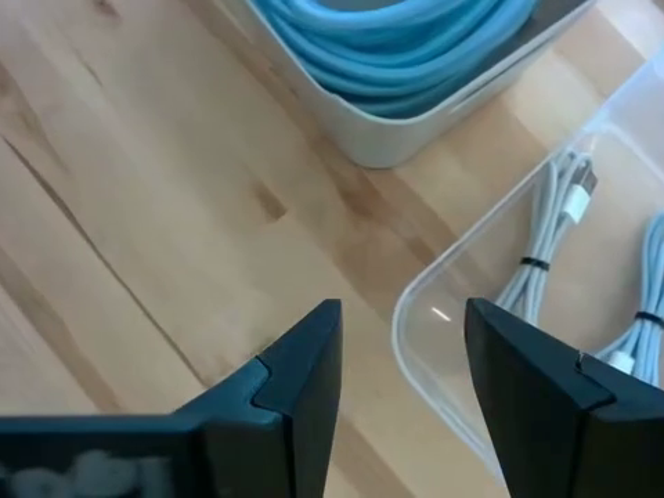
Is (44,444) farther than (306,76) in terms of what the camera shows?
No

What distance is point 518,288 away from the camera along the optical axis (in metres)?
0.216

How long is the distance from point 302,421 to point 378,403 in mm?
168

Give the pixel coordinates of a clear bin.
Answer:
(650, 220)

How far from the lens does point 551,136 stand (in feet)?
0.796

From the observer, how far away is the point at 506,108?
0.805 ft

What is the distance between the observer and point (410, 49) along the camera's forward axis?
18.3 cm

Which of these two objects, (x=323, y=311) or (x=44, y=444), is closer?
(x=44, y=444)

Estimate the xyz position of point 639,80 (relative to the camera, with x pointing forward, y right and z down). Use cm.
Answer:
(24.6, 18.0, -9.8)

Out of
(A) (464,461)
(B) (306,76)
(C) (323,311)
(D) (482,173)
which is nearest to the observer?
(C) (323,311)

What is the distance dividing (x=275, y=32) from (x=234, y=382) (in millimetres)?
172

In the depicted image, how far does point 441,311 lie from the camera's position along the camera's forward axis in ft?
0.751

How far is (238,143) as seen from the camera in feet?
0.802

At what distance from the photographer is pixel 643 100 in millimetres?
245

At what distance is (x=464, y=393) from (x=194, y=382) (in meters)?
0.134

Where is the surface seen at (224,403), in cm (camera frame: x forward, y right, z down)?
(6.2, -1.4, 2.1)

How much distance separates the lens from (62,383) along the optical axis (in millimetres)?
228

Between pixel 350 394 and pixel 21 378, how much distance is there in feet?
0.519
